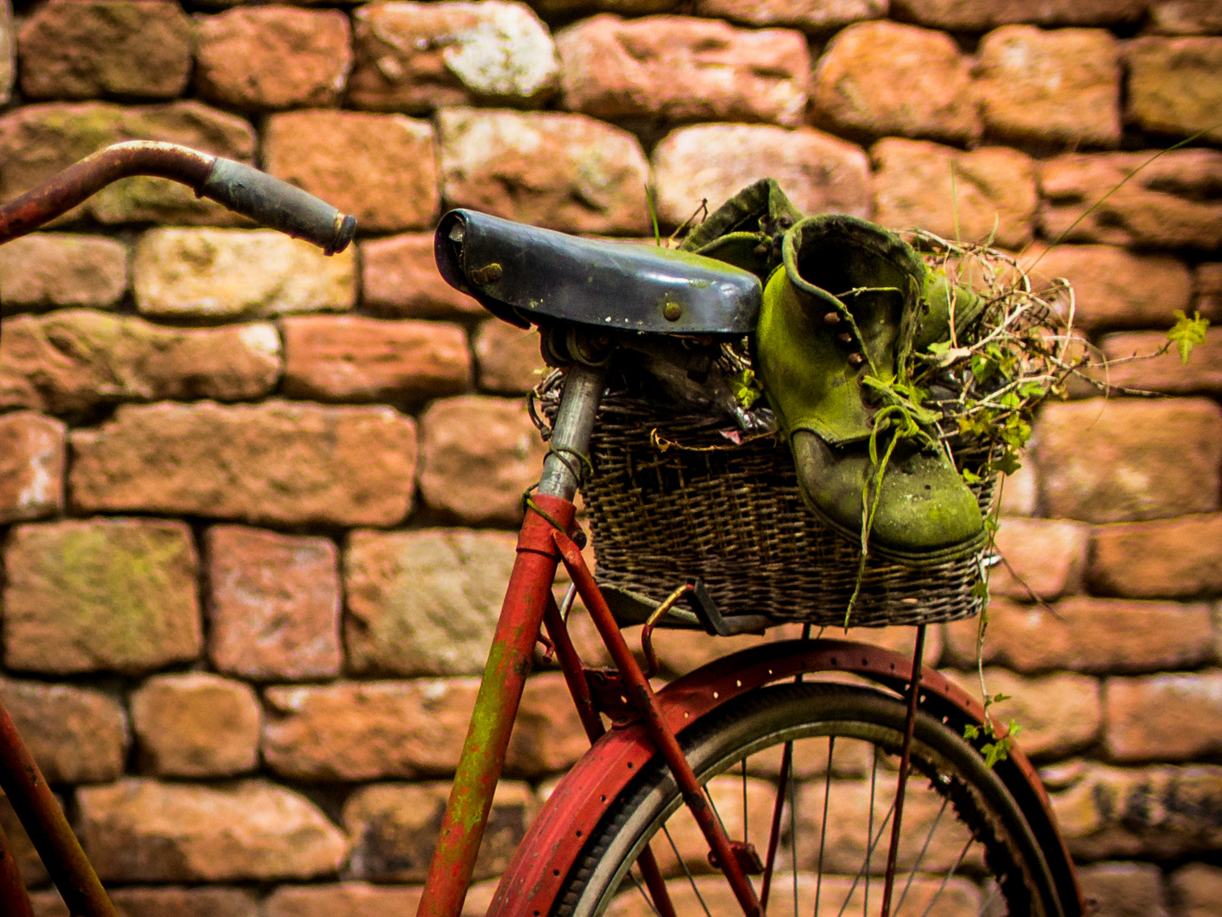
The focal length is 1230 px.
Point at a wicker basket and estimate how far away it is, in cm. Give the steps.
Location: (741, 527)
Edges: (543, 406), (968, 616)
Size in pixels = √((968 − 543)² + (616 − 406)²) = 474 px
Physical size ≈ 38.4 cm
Distance = focal length × physical size ÷ size in pixels = 1230 × 38.4 ÷ 474 = 99.6 cm
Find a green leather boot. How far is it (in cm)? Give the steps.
Location: (831, 397)
Edges: (807, 219), (911, 564)
Size in pixels = √((911 − 807)² + (564 − 219)²) = 360 px
Physical size ≈ 26.8 cm
Distance = focal length × physical size ÷ size in pixels = 1230 × 26.8 ÷ 360 = 91.6 cm
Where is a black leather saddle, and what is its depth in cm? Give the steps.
Location: (591, 279)
Edges: (436, 252), (757, 308)
Size in pixels = √((757 − 436)² + (308 − 252)²) = 326 px
Physical size ≈ 24.2 cm
Distance = focal length × physical size ÷ size in pixels = 1230 × 24.2 ÷ 326 = 91.3 cm
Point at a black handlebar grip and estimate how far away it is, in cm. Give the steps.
Location: (277, 205)
Edges: (209, 175), (351, 238)
Size in pixels = √((351 − 209)² + (238 − 175)²) = 155 px
Physical size ≈ 10.5 cm
Distance = focal length × physical size ÷ size in pixels = 1230 × 10.5 ÷ 155 = 83.3 cm
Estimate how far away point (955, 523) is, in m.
0.900
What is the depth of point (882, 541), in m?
0.902
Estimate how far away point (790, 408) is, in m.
0.930
